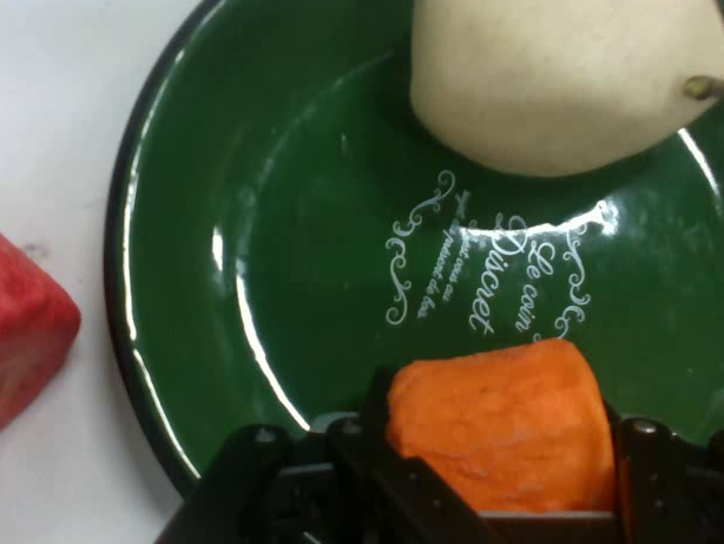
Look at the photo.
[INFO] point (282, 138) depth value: 21.7 centimeters
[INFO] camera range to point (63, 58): 23.6 centimeters
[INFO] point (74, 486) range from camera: 21.0 centimeters
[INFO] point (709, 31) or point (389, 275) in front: point (709, 31)
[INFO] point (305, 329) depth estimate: 21.4 centimeters
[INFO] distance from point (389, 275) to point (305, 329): 3.1 centimeters
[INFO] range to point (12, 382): 19.1 centimeters
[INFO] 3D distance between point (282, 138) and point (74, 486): 12.0 centimeters
